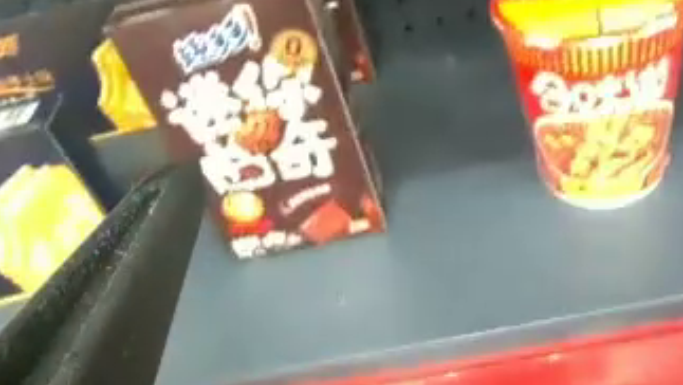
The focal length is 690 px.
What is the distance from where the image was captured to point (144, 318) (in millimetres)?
99

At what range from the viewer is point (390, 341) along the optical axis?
0.329 metres

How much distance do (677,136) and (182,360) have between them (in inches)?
11.54

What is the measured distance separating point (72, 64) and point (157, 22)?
0.752ft

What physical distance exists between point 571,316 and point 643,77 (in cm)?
11.1

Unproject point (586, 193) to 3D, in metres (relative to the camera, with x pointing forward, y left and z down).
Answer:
(0.351, -0.127, 0.001)

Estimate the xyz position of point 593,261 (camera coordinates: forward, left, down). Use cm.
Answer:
(32.9, -12.3, 3.4)

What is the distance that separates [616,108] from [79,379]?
0.278 metres

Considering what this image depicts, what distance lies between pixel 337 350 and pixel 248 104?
122mm

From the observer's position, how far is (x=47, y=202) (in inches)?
15.25

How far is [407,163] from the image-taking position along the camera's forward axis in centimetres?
42.7

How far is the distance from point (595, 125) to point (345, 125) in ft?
0.384

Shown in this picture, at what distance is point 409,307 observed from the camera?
34.1cm

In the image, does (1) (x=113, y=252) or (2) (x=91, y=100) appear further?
(2) (x=91, y=100)

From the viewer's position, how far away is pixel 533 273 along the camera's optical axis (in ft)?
1.094

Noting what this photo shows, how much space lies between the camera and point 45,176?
377mm

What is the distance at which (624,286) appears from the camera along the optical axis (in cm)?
31.2

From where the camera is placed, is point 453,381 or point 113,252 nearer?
point 113,252

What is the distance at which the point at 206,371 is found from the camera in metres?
0.349

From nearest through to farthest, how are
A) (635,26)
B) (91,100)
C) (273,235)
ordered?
(635,26) → (273,235) → (91,100)

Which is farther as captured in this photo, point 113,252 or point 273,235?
point 273,235

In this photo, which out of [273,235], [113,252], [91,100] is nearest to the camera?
[113,252]

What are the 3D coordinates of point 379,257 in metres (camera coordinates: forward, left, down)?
(0.374, -0.021, 0.035)
